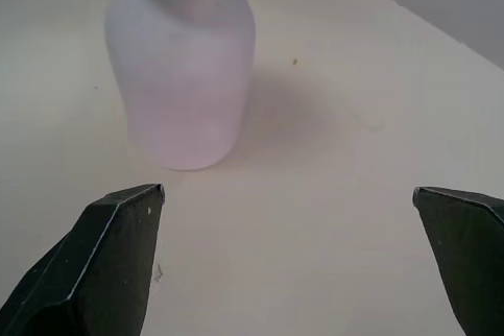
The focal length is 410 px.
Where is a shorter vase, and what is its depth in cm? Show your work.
Position in the image: (182, 63)
Edge pixels: (106, 44), (255, 44)
Size in the image = 255 - 106 = 149 px
Real size ≈ 7.6 cm
Depth = focal length × real size / size in the image = 410 × 7.6 / 149 = 20.9 cm
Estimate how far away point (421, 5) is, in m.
0.405
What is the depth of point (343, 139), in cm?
32.3
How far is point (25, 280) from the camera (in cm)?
6.2
